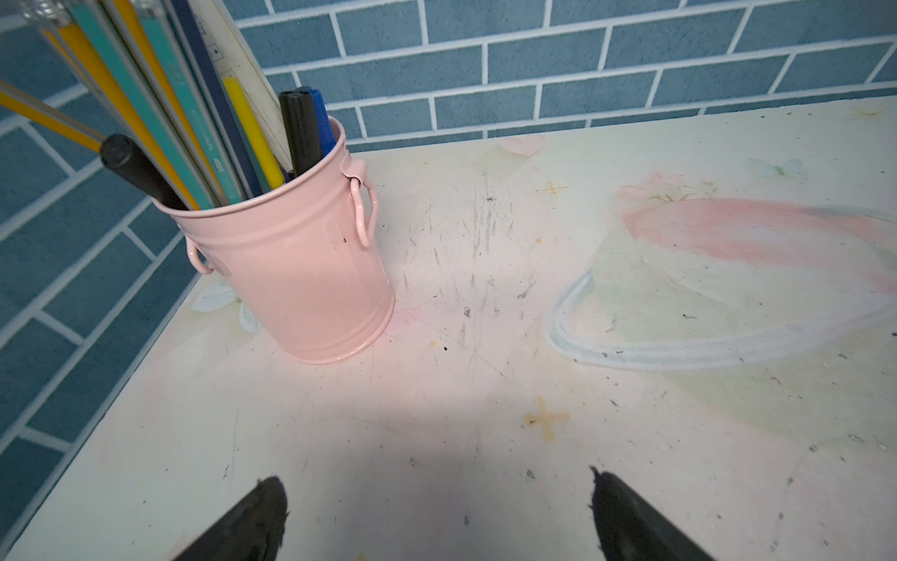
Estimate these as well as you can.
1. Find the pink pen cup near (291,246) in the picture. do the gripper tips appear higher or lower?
lower
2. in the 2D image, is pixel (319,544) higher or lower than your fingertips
lower
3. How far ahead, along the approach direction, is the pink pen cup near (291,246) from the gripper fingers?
0.084 meters
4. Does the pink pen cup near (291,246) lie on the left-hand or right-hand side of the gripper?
left
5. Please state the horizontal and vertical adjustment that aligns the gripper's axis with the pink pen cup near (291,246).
left: 0.071 meters; up: 0.041 meters
